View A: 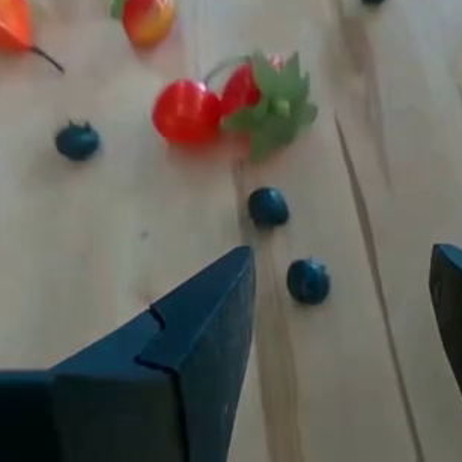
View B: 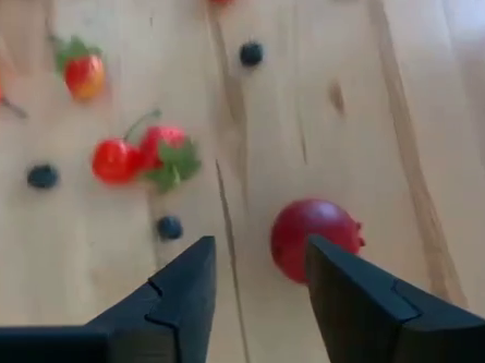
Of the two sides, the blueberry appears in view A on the right.
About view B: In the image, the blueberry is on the left.
